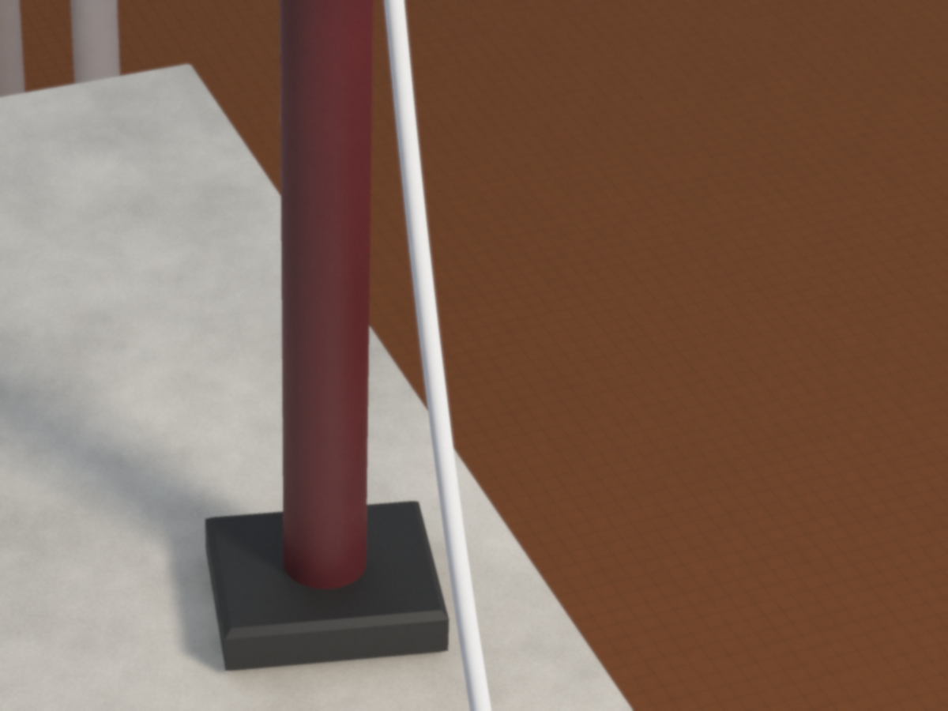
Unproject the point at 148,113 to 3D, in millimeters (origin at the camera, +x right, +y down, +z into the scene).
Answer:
(-114, -85, 1083)

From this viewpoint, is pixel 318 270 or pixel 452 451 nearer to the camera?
pixel 452 451

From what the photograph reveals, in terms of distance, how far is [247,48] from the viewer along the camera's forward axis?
2.64m

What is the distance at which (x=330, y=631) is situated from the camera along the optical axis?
83.7 cm

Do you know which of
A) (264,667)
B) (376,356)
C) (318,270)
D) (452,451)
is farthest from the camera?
(376,356)

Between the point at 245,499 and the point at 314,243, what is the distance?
0.14 meters

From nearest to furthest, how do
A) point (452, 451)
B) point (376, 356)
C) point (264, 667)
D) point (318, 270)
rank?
point (452, 451), point (318, 270), point (264, 667), point (376, 356)

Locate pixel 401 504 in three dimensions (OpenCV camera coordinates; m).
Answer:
(-0.021, 0.042, 0.879)

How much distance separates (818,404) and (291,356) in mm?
1459

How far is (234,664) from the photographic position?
0.84m

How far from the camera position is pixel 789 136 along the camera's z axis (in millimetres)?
2545

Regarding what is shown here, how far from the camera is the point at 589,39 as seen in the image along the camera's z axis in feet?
8.76

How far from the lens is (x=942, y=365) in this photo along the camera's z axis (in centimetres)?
228.1

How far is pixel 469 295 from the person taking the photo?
7.669ft

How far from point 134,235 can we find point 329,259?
245 millimetres

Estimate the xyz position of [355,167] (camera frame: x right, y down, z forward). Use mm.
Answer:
(-30, -47, 774)

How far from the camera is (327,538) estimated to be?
2.747 feet

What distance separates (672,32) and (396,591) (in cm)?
187.7

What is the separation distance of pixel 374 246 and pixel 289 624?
1563 mm

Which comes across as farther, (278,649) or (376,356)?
(376,356)

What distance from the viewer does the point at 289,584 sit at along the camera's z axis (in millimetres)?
849

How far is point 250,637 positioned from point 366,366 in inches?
3.20

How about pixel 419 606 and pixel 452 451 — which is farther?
pixel 419 606
